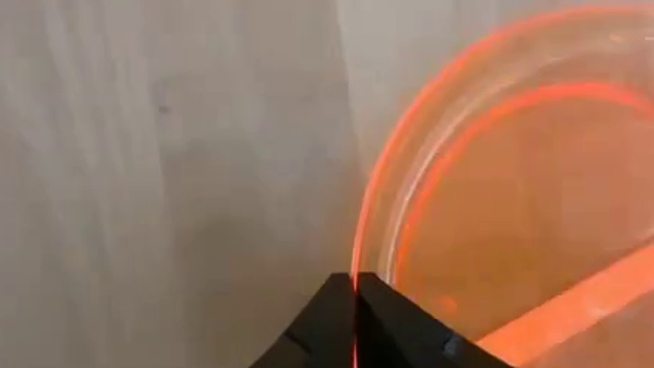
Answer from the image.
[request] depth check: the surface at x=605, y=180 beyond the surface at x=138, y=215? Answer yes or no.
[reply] Yes
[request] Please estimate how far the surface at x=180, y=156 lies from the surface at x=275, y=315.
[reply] 42mm
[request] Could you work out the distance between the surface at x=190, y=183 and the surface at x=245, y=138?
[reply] 16mm
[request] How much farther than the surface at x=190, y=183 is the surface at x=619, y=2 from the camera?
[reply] 35mm
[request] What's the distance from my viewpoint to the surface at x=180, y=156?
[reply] 106mm
